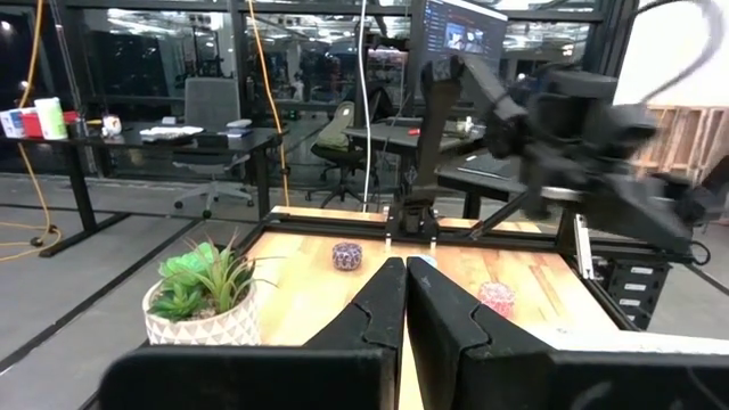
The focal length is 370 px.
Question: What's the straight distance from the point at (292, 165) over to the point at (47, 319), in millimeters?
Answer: 2296 mm

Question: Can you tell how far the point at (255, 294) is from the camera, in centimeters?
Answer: 48.5 cm

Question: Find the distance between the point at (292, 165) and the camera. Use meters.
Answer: 3.707 m

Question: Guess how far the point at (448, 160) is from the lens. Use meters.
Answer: 1.405 m

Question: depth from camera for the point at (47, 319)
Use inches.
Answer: 70.8 in

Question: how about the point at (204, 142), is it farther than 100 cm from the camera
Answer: yes

